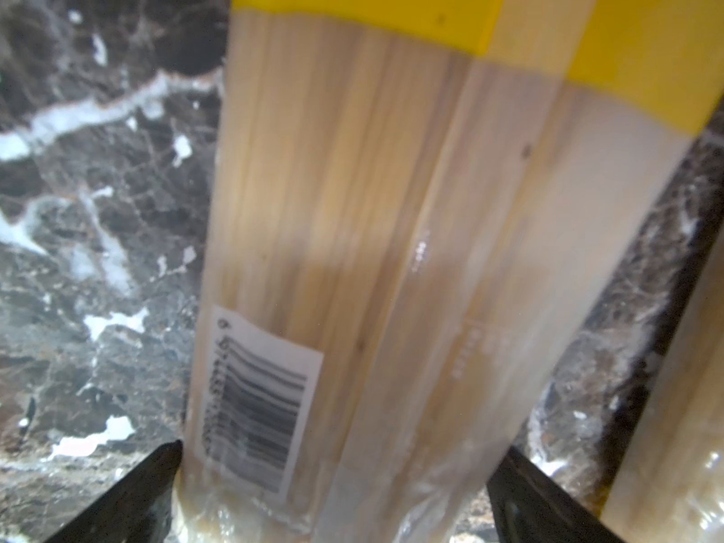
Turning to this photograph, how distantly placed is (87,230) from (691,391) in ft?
0.52

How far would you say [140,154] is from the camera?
69mm

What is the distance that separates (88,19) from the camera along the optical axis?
60 mm

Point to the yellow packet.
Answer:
(373,211)

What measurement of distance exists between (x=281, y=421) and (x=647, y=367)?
0.357 feet

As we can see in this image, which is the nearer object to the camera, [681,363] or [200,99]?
[200,99]

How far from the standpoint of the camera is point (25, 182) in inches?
2.67

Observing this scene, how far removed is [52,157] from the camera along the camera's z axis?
0.219ft

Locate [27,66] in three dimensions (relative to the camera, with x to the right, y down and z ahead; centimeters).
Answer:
(-7.4, -4.2, 6.1)

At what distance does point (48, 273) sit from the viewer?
0.245ft

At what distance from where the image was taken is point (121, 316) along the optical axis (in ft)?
0.26

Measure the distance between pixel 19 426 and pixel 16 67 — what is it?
0.10 metres

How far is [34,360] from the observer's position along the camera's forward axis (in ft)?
0.27

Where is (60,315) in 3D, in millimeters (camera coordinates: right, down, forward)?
(-86, 12, 78)

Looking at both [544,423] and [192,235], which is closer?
[192,235]

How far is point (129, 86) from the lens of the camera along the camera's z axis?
0.06m

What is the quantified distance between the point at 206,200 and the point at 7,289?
6.3 centimetres

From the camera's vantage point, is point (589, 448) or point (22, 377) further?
point (589, 448)
